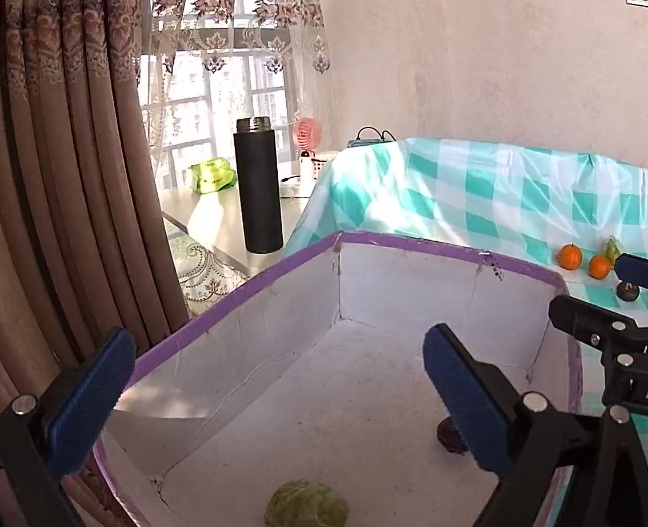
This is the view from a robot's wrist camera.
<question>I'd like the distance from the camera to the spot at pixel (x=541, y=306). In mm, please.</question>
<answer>290mm</answer>
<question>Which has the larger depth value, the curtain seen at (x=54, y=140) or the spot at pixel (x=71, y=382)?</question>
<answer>the curtain seen at (x=54, y=140)</answer>
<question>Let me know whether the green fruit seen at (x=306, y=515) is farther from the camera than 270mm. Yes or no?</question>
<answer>no</answer>
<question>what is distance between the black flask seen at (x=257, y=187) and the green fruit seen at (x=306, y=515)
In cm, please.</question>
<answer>45.4cm</answer>
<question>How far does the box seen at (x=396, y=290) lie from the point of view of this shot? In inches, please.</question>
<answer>15.1in</answer>
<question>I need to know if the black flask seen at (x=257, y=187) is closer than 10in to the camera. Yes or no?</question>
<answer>no</answer>
